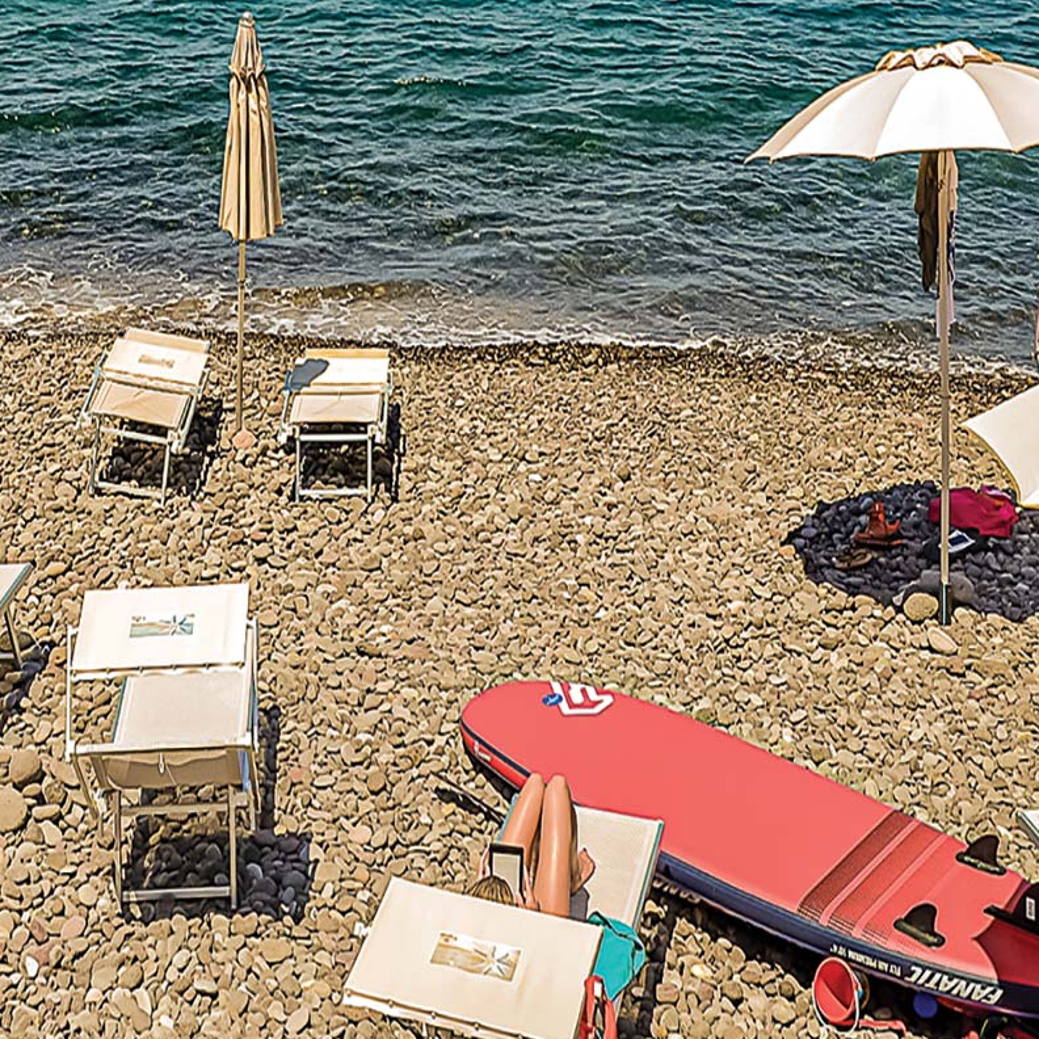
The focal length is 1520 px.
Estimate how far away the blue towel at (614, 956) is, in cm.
611.7
